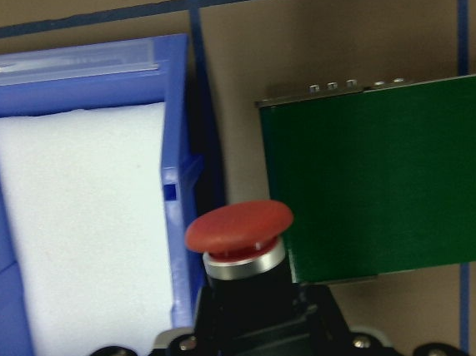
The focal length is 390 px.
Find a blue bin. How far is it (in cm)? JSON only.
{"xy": [131, 72], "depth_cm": 30.8}
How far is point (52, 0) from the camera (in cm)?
34.4
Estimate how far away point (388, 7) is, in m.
0.342
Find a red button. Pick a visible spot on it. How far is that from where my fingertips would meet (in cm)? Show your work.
Where the fingertips would meet: pixel (269, 308), depth ~ 16.0 cm
Red button: pixel (234, 230), depth ~ 14.7 cm
Forward = object depth - fingertip depth = 14.7 - 16.0 = -1.3 cm
Right of the fingertips ~ -1.4 cm
Down from the fingertips ~ -3.5 cm
Total distance = sqrt(forward**2 + right**2 + down**2) = sqrt((-1.3)**2 + (-1.4)**2 + (-3.5)**2) = 4.0 cm
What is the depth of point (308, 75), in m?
0.354
